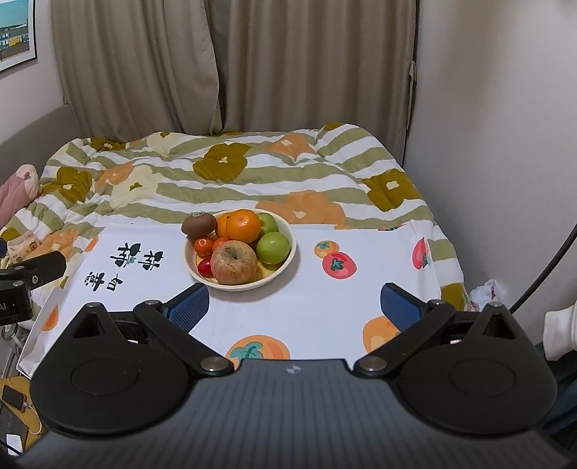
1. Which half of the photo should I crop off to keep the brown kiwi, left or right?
right
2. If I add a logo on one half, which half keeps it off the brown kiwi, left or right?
right
